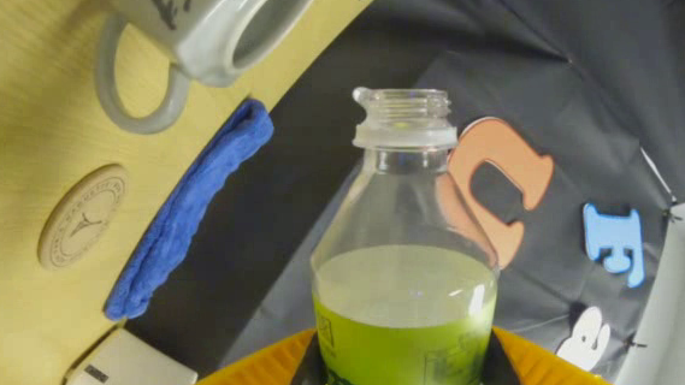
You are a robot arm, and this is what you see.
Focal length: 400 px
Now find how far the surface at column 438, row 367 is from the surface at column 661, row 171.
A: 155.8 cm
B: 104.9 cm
A
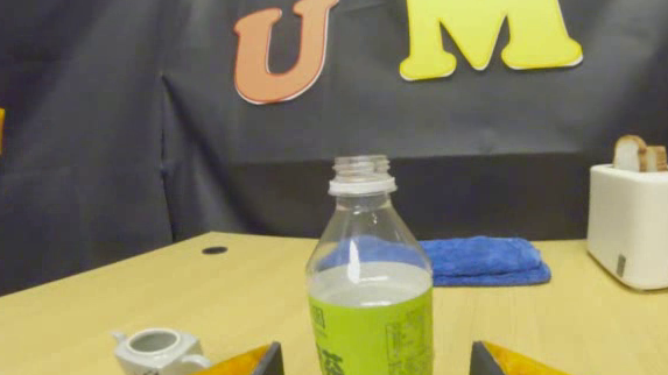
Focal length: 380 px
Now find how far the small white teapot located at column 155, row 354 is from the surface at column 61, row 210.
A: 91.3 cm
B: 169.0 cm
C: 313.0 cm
A
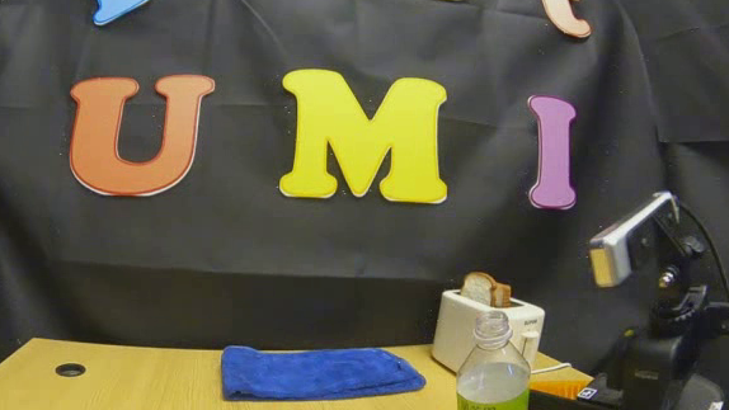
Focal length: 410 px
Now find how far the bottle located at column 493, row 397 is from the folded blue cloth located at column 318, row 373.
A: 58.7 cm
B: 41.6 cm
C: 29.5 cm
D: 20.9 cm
B
